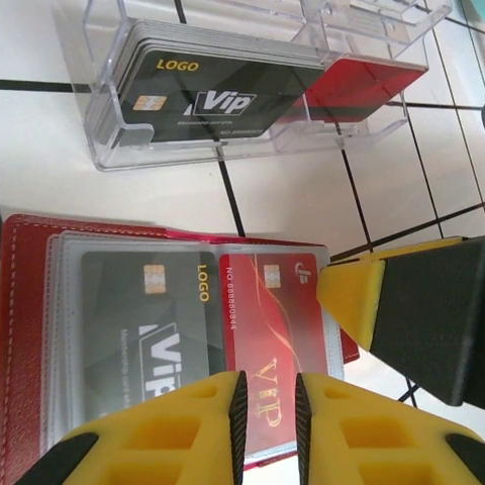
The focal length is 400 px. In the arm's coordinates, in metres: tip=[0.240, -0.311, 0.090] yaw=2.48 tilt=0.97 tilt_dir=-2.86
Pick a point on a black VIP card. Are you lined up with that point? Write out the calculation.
Black VIP card: pixel (136, 323)
Spot straight below the gripper: (145, 377)
Error right in the picture ≈ -0.005 m
Error up in the picture ≈ 0.019 m
Picture right, in the arm's axes = (cos(yaw), sin(yaw)) = (cos(2.48), sin(2.48)) = (-0.789, 0.614)
Picture up, in the arm's axes = (-sin(yaw), cos(yaw)) = (-0.614, -0.789)
Move = error right × picture right + error up × picture up = -0.005 × (-0.789, 0.614) + 0.019 × (-0.614, -0.789) = (-0.008, -0.018) m
New position = tip + move = (0.240, -0.311) + (-0.008, -0.018) = (0.232, -0.329) m
Distance to move = √((-0.008)² + (-0.018)²) = 0.01970 m
Lined up (within 0.02 m)? 0.01970 < 0.02, so yes
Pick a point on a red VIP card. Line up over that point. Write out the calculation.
Red VIP card: pixel (268, 333)
Spot straight below the gripper: (145, 377)
Error right in the picture ≈ 0.056 m
Error up in the picture ≈ 0.018 m
Picture right, in the arm's axes = (cos(yaw), sin(yaw)) = (cos(2.48), sin(2.48)) = (-0.789, 0.614)
Picture up, in the arm's axes = (-sin(yaw), cos(yaw)) = (-0.614, -0.789)
Move = error right × picture right + error up × picture up = 0.056 × (-0.789, 0.614) + 0.018 × (-0.614, -0.789) = (-0.055, 0.020) m
New position = tip + move = (0.240, -0.311) + (-0.055, 0.020) = (0.185, -0.291) m
Distance to move = √((-0.055)² + 0.020²) = 0.059 m
Lined up before moving (within 0.02 m)? 0.059 ≥ 0.02, so no
